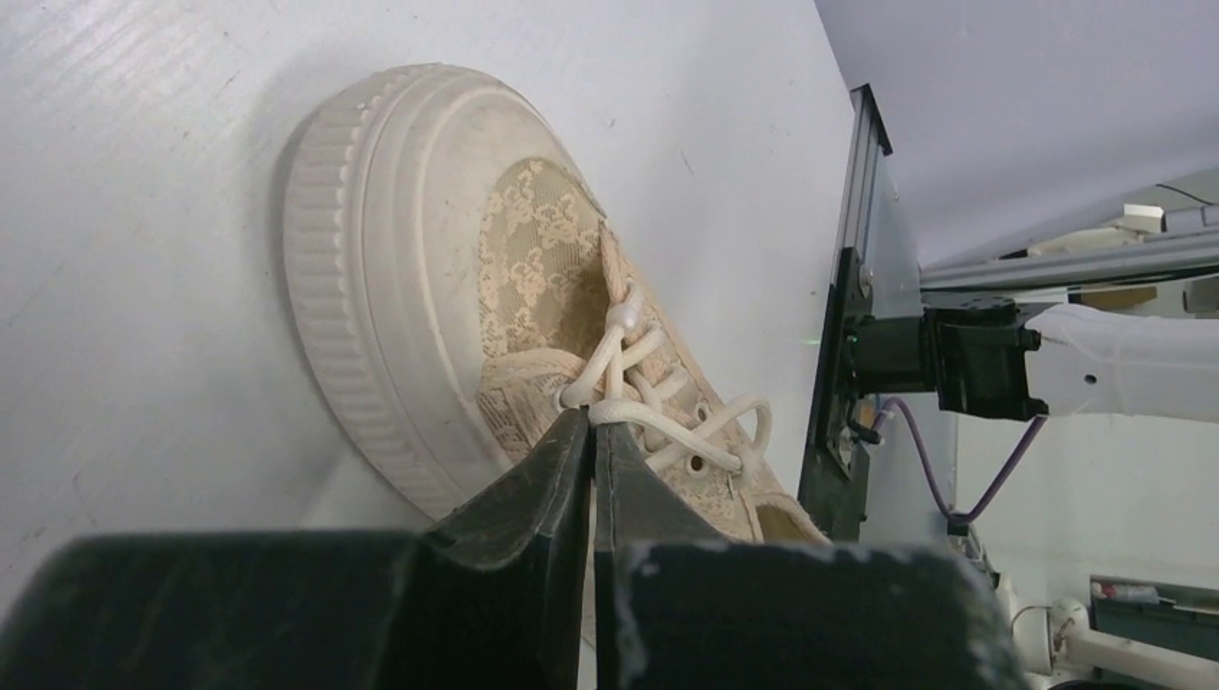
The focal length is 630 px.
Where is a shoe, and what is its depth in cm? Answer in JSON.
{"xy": [485, 322], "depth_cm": 15.1}
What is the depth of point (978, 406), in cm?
43.9
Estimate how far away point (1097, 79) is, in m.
0.570
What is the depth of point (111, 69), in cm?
13.4
